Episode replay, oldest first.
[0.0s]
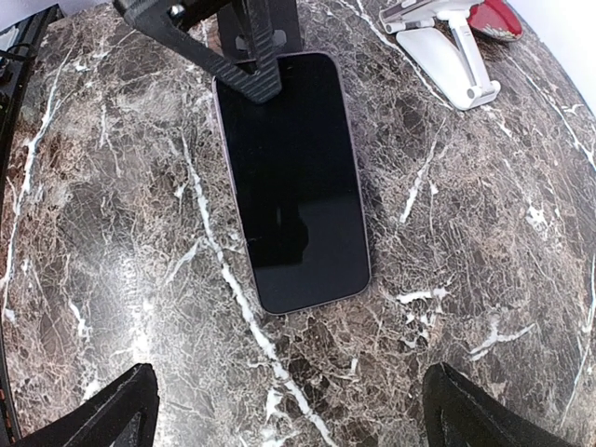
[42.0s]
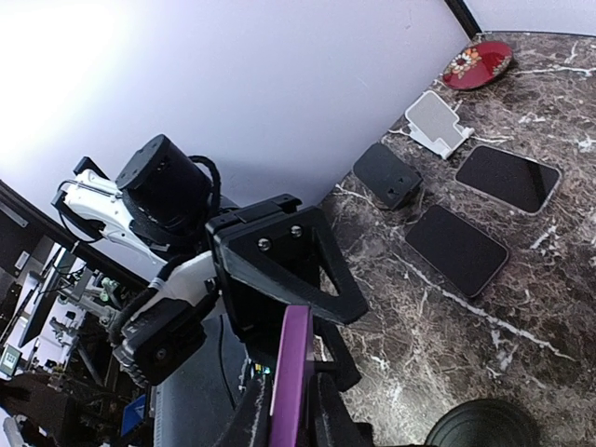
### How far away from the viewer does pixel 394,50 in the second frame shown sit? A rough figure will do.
605 millimeters.

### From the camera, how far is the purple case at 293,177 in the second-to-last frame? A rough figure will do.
175 millimeters.

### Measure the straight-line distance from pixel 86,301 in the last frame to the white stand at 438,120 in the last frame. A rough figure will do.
1298 millimeters.

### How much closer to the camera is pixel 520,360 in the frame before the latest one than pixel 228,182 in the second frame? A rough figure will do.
471 millimeters.

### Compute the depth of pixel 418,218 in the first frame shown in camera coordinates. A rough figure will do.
219 millimeters.

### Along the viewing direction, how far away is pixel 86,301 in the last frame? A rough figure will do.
1072 millimeters.

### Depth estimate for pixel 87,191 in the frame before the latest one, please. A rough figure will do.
211 millimeters.

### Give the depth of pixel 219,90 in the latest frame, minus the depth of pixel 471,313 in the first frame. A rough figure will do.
374 millimeters.

